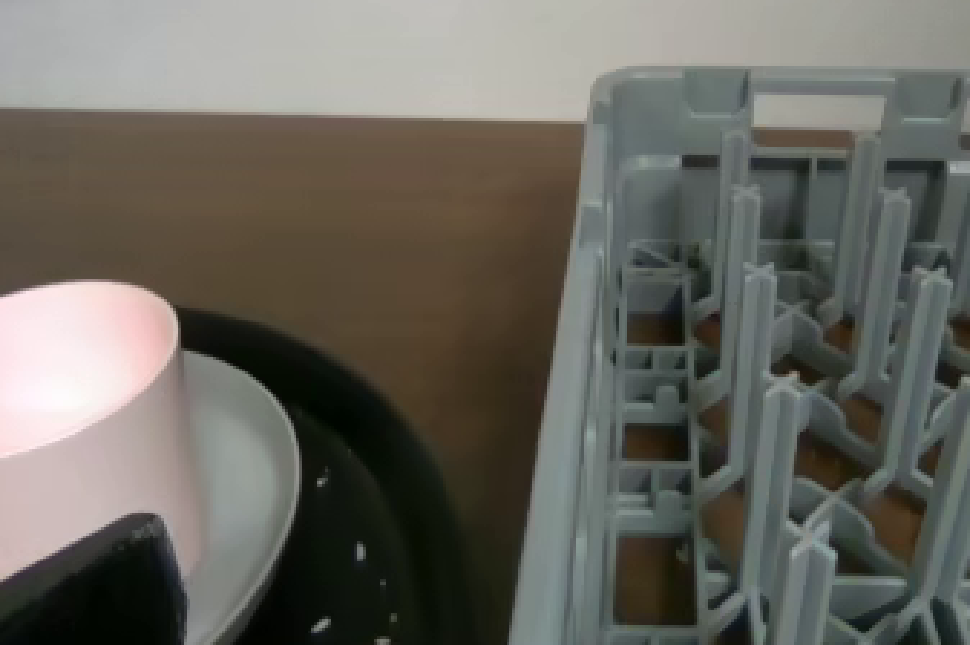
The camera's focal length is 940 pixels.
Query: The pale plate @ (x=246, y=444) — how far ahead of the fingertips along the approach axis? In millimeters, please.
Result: about 202 mm
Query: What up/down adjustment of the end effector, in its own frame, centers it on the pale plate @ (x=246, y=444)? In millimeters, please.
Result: 142 mm down
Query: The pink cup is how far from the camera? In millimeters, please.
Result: about 283 mm
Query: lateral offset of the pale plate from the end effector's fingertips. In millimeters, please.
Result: 137 mm left
